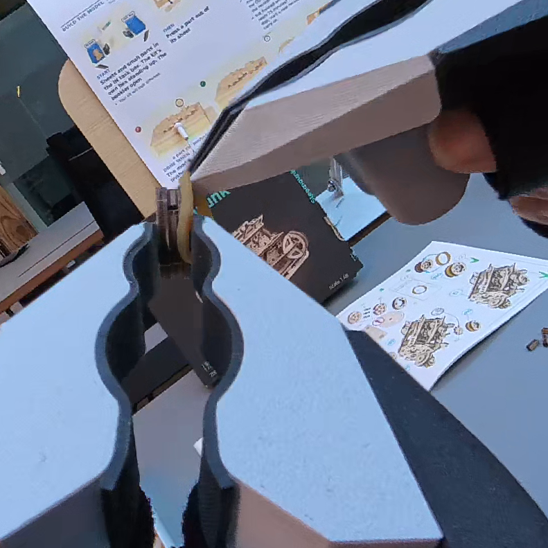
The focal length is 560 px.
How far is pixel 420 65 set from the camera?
0.421 ft

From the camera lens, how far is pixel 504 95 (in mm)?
140

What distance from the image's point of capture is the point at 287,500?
0.069 meters

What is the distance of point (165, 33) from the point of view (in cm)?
59.4

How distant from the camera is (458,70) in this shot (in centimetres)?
12.9

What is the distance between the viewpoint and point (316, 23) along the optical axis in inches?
6.47

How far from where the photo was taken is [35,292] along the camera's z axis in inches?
71.86

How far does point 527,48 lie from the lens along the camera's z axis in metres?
0.126
